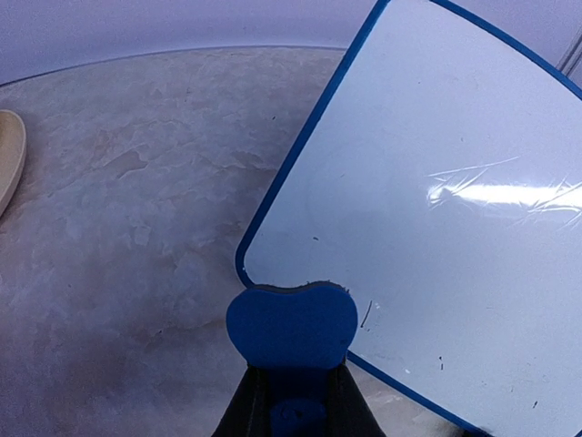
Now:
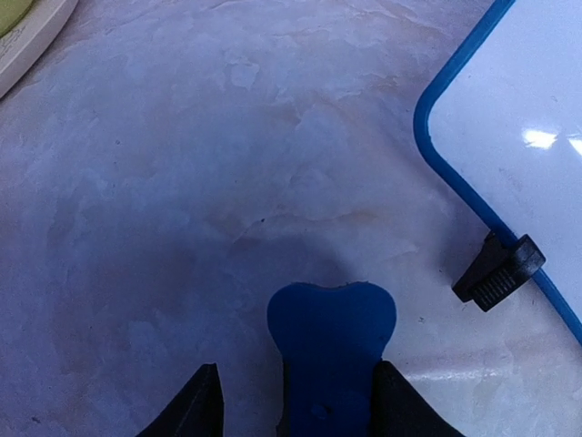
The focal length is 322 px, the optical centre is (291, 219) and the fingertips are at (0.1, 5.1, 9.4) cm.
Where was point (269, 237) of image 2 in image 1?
[165, 341]
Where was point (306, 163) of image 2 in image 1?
[182, 294]
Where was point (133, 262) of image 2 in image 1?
[90, 361]
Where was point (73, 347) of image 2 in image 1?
[59, 416]
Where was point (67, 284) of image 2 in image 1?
[51, 377]
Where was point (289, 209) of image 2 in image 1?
[175, 323]
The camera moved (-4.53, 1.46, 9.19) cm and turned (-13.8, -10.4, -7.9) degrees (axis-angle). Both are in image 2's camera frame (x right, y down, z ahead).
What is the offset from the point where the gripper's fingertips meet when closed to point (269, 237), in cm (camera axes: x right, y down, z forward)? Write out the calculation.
In image 1: (165, 341)
Lens distortion: too large to triangulate
Depth by eye ≈ 12.7 cm
Right of the camera = (x - centre x) × depth / focal length = (269 - 291) × 12.7 / 322 = -0.9 cm
Down from the camera = (y - centre y) × depth / focal length = (237 - 219) × 12.7 / 322 = 0.7 cm
From the fingertips = (right, down, depth) - fingertips = (-0.9, 0.7, 12.7) - (0.1, 5.1, 9.4) = (-1.0, -4.4, 3.3) cm
Is that point where the fingertips would close? no
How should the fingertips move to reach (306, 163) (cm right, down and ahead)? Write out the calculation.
In image 1: (182, 294)
Lens distortion: too large to triangulate
Depth by eye ≈ 13.6 cm
Right of the camera = (x - centre x) × depth / focal length = (306 - 291) × 13.6 / 322 = 0.6 cm
Down from the camera = (y - centre y) × depth / focal length = (163 - 219) × 13.6 / 322 = -2.4 cm
From the fingertips = (right, down, depth) - fingertips = (0.6, -2.4, 13.6) - (0.1, 5.1, 9.4) = (0.5, -7.5, 4.2) cm
Is that point where the fingertips would close? no
